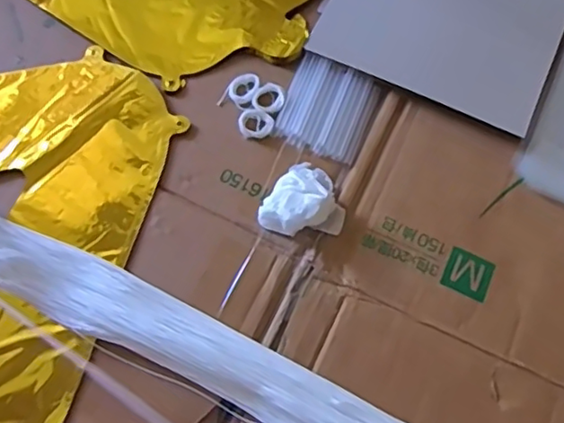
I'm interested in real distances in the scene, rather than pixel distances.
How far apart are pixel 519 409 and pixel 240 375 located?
0.639ft

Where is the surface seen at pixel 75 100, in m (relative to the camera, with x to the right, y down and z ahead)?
(-0.175, -0.095, 0.502)

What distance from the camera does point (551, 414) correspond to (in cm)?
43.3

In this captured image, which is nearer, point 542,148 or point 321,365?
point 321,365

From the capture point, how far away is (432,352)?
44.4 centimetres

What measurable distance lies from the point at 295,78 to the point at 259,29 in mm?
60

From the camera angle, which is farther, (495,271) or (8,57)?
(8,57)

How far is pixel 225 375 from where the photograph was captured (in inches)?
16.30

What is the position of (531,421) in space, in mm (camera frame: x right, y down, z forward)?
(170, 144, 431)

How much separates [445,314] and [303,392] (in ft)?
0.401

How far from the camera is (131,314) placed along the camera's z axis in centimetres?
42.4

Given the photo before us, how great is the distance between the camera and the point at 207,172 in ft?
1.602

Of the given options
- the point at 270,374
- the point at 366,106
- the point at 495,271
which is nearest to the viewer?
the point at 270,374

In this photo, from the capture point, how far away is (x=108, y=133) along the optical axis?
48.8cm

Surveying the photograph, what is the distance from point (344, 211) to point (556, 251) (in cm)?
16.5

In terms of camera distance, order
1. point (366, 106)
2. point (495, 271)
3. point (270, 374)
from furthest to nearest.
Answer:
point (366, 106) → point (495, 271) → point (270, 374)

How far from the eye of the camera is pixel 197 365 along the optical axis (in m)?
0.416

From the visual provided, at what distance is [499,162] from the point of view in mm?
503

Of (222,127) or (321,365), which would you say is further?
(222,127)

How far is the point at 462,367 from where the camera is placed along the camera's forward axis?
0.441m

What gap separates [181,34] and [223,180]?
0.479 ft

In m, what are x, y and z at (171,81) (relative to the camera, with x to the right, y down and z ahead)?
(-0.095, -0.112, 0.513)

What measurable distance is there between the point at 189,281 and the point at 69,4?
0.938 ft
